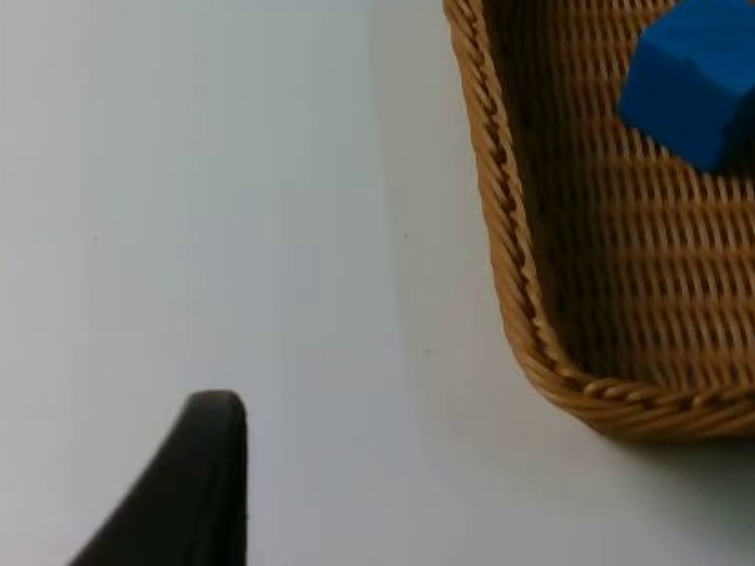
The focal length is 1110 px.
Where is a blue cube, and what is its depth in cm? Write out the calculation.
Location: (710, 73)
Opposite edges: (663, 144), (750, 3)
Size in the image = sqrt((750 - 663)^2 + (144 - 3)^2) = 166 px
True size ≈ 7.0 cm
Depth = focal length * true size / size in the image = 1110 * 7.0 / 166 = 46.8 cm
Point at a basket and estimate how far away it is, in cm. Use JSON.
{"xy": [486, 110], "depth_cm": 44.8}
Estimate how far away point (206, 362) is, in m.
0.45
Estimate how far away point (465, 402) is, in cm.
43.3
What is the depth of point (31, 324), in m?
0.46
